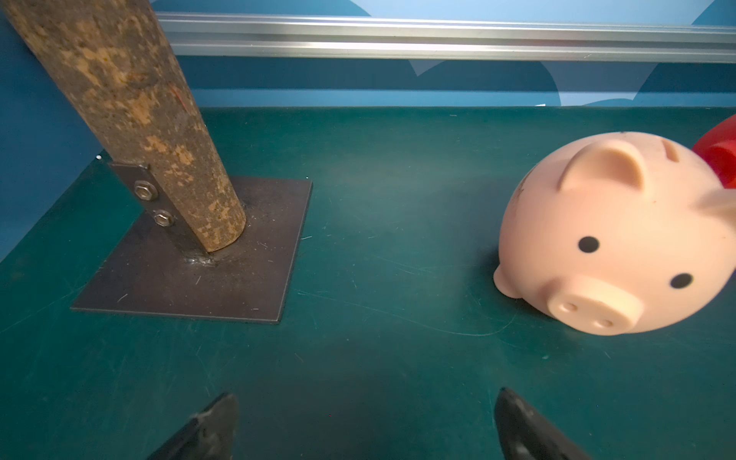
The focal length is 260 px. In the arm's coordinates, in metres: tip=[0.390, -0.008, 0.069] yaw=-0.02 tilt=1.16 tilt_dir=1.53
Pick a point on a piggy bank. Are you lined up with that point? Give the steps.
Piggy bank: at (617, 243)
Going straight down, the gripper lands at: (361, 411)
Gap right in the picture ≈ 0.112 m
Gap up in the picture ≈ 0.049 m
Picture right, in the arm's axes = (cos(yaw), sin(yaw)) = (cos(-0.02), sin(-0.02)) = (1.000, -0.020)
Picture up, in the arm's axes = (-sin(yaw), cos(yaw)) = (0.020, 1.000)
Move = gap right × picture right + gap up × picture up = 0.112 × (1.000, -0.020) + 0.049 × (0.020, 1.000) = (0.113, 0.047) m
New position = tip + move = (0.390, -0.008) + (0.113, 0.047) = (0.503, 0.039) m
Distance to move = √(0.113² + 0.047²) = 0.122 m
Lined up (within 0.02 m)? 0.122 ≥ 0.02, so no
